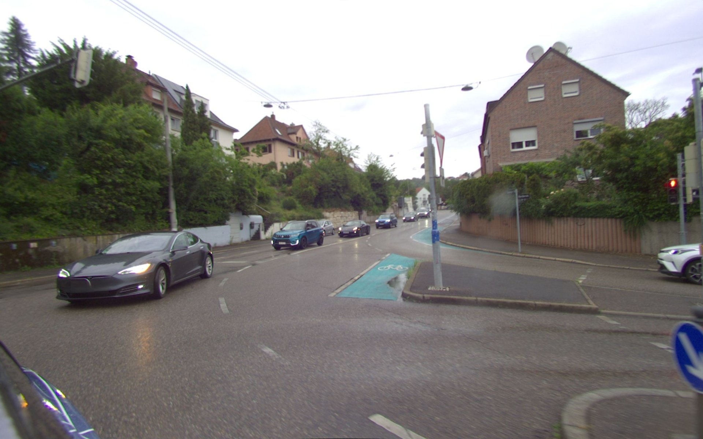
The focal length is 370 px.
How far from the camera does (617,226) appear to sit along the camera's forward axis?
16919 mm

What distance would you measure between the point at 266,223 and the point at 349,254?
16582 millimetres

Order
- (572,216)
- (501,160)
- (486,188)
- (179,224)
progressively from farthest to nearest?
(501,160), (486,188), (179,224), (572,216)

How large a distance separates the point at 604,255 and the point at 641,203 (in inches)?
114

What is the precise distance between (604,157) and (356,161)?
39434mm

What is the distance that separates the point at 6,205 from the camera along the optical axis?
14.2m

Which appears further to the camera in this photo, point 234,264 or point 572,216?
point 572,216

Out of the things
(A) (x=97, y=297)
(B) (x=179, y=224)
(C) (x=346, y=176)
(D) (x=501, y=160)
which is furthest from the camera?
(C) (x=346, y=176)

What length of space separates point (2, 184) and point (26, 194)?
4.70 feet

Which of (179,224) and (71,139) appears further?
(179,224)

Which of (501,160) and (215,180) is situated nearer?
(215,180)

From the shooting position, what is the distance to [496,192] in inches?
905

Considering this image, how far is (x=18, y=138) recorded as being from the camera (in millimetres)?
14768

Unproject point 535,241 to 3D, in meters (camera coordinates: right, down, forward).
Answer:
(10.74, 1.30, 20.69)

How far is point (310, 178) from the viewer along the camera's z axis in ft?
145

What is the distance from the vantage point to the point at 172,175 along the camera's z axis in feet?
70.4

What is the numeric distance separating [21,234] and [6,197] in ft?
4.89

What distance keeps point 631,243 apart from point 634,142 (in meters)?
4.47

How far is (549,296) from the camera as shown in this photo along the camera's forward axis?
815 cm

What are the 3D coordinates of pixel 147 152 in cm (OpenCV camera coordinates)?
(-1144, -370, 2099)

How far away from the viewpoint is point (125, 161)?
20.2 meters

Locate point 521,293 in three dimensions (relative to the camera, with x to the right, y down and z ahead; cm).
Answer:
(409, 170, 852)

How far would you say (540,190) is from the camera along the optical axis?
20290 millimetres
